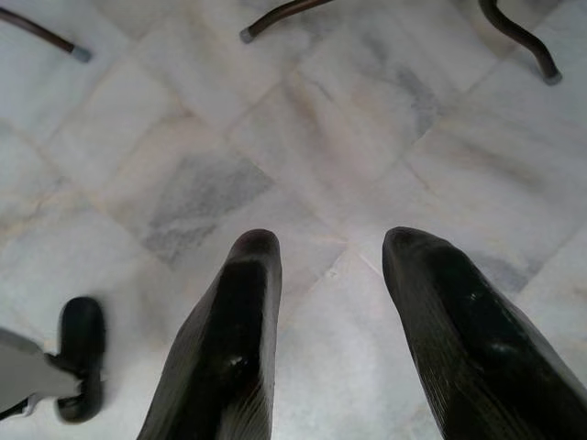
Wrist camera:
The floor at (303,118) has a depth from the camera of 72 cm.
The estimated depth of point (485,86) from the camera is 77 cm.
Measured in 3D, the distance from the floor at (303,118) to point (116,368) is 56 cm.
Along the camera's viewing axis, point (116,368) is 62 cm out.
